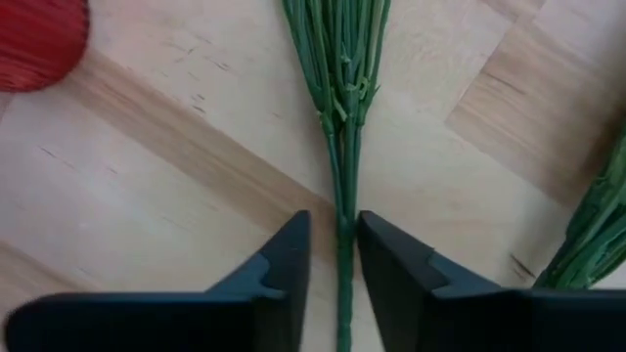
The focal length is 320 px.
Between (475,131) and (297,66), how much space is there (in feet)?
0.211

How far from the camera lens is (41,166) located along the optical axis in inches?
4.34

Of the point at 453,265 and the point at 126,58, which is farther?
the point at 126,58

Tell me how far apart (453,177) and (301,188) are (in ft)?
0.171

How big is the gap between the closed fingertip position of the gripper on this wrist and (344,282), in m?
0.019

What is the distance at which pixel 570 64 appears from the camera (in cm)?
10.6

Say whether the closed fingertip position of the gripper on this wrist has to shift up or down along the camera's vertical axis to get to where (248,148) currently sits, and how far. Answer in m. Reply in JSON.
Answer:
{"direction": "up", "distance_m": 0.027}

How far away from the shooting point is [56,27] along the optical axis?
97mm

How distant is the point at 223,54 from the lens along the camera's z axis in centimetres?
10.7

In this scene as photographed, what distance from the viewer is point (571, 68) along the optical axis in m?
0.106

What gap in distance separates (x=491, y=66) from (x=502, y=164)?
33 millimetres

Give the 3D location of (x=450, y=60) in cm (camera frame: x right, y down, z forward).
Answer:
(4.7, -3.8, 10.6)

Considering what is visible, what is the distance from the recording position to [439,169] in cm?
10.9

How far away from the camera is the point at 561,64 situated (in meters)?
0.106

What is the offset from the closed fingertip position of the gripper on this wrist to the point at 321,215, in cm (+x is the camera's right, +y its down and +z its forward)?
(-0.7, -0.4, 0.2)

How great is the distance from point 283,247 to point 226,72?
0.211 feet

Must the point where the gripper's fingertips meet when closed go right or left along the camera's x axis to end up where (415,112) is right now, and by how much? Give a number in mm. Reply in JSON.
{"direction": "right", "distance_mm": 25}

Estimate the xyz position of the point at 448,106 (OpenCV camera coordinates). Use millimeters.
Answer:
(46, -23, 107)

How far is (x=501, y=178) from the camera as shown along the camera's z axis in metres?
0.109

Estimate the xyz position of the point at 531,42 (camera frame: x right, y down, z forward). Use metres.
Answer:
(0.074, -0.043, 0.105)

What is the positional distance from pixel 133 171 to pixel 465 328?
108 millimetres

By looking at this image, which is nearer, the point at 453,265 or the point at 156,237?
the point at 453,265

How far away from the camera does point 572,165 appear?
0.108 metres

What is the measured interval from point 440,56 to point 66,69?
0.126m

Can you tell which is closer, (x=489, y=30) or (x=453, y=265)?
(x=453, y=265)
